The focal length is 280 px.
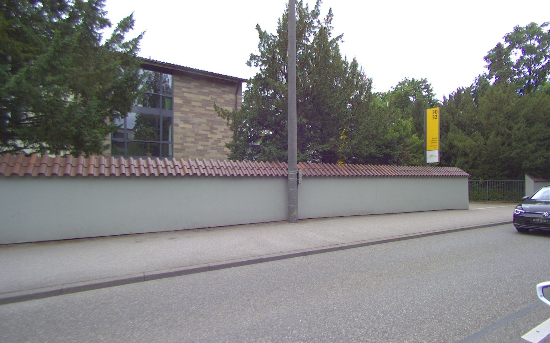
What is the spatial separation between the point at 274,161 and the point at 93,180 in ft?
18.8

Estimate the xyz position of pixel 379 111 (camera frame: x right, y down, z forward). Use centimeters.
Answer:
(481, -280, 1328)

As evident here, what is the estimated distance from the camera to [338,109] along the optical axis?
10854mm

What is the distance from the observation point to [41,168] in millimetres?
6168

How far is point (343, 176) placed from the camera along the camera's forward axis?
34.9ft

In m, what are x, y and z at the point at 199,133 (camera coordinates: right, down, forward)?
(-5.42, -2.68, 19.62)

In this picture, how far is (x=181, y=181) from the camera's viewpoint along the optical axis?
7669 millimetres

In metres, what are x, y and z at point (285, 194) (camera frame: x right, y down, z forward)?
(0.28, 0.64, 9.19)

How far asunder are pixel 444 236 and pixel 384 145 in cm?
660

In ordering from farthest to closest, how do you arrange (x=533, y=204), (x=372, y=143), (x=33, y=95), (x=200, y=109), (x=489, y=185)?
(x=489, y=185) → (x=200, y=109) → (x=372, y=143) → (x=533, y=204) → (x=33, y=95)

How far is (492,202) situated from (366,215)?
41.2 ft

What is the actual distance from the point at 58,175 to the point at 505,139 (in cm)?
2498

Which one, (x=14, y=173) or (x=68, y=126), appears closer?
(x=14, y=173)

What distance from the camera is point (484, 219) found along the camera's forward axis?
393 inches

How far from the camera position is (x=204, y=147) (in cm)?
1984

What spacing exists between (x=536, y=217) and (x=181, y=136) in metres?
18.0

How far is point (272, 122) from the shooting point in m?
11.5

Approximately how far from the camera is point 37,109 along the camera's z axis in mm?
8384

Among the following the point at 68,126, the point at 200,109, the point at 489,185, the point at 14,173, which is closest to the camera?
the point at 14,173

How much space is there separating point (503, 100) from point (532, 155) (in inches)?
165

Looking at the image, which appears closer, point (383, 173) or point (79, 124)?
point (79, 124)

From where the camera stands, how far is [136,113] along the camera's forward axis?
724 inches

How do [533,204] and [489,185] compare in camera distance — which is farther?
[489,185]
